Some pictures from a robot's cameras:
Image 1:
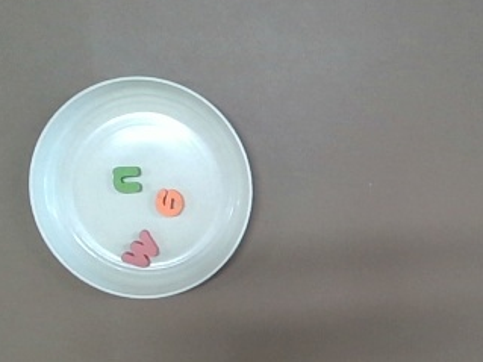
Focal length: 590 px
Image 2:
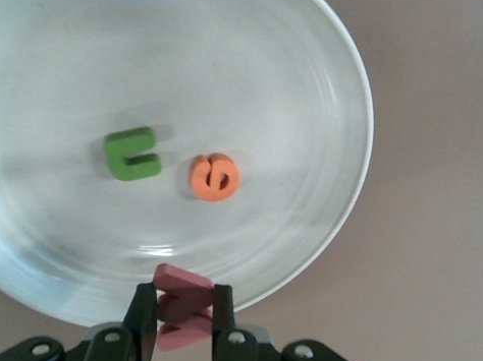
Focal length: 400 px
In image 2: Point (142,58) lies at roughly 6.5in from the camera.
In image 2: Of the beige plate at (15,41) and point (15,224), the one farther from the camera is point (15,224).
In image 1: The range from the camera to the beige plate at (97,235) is 21.7in.
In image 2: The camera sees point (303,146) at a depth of 8.1in.
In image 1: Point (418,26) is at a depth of 20.8in.
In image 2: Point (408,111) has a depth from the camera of 8.8in.
